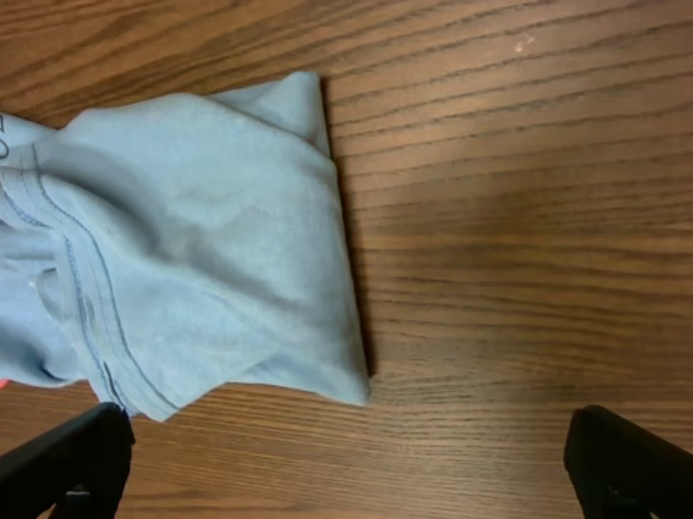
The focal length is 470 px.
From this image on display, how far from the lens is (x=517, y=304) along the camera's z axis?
21.8cm

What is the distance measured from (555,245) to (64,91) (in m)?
0.27

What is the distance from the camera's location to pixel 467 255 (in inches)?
8.64

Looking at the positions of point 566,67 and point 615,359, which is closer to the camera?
point 566,67

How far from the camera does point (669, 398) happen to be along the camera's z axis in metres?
0.21

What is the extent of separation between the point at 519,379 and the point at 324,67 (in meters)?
0.18

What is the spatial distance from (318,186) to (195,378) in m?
0.13

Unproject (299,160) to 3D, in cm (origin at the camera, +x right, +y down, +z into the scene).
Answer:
(-2.2, -4.6, 21.8)

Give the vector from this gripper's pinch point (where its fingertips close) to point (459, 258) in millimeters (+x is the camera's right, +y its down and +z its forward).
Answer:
(53, -35, 126)

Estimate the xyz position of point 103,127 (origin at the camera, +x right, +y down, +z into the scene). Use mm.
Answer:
(-126, -68, 241)

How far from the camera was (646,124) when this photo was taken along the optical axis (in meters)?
0.19

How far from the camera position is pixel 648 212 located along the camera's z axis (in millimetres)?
194

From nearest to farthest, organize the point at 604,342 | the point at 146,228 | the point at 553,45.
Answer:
the point at 553,45
the point at 604,342
the point at 146,228

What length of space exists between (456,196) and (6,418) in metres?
0.35

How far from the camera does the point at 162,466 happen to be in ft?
1.01

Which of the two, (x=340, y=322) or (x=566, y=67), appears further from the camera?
(x=340, y=322)

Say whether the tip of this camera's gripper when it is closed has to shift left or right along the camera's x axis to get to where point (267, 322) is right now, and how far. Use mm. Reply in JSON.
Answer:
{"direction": "left", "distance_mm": 39}

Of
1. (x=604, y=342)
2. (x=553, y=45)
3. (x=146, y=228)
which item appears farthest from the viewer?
(x=146, y=228)

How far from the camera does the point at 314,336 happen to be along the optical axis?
0.23m

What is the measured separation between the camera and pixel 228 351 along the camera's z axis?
243mm

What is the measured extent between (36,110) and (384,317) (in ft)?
0.75

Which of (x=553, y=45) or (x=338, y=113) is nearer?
(x=553, y=45)

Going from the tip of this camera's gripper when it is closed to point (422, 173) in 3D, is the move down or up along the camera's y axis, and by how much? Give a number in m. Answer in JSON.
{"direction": "up", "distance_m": 0.074}

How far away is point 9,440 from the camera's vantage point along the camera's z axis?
34.5cm

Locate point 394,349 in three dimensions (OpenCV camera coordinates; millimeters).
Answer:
(25, 46, 241)

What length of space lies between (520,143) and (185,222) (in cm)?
16.7

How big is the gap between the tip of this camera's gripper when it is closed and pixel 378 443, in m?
0.18
